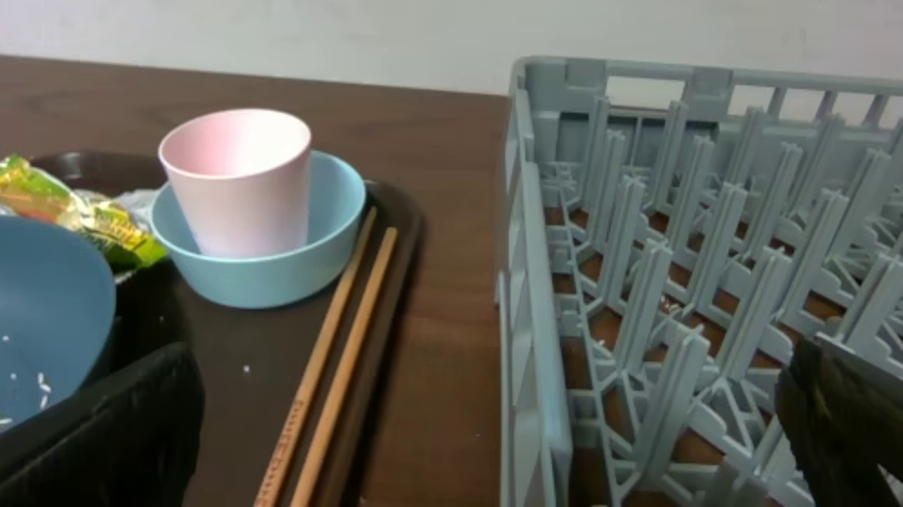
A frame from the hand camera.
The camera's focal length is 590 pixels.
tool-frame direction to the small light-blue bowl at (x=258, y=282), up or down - down
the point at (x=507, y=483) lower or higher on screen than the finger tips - lower
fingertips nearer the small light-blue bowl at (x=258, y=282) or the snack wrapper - the small light-blue bowl
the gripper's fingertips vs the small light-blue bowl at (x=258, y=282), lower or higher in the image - lower
